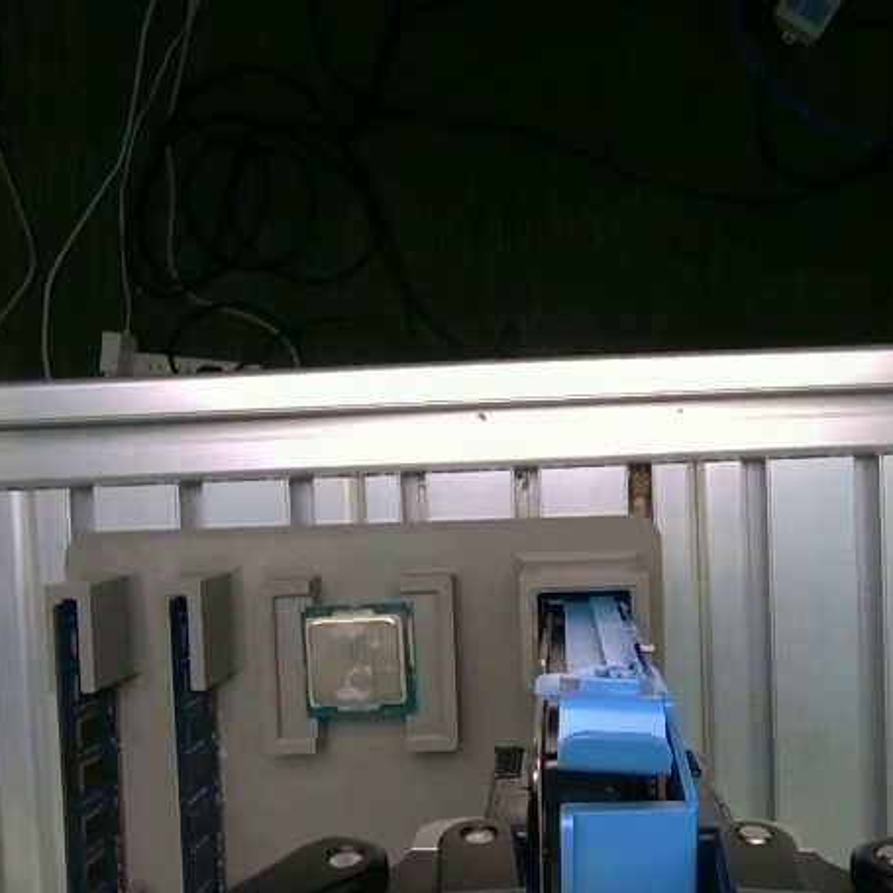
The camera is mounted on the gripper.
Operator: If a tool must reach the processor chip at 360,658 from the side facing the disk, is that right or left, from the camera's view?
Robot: Right
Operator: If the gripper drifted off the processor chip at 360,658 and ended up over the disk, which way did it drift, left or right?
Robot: Right
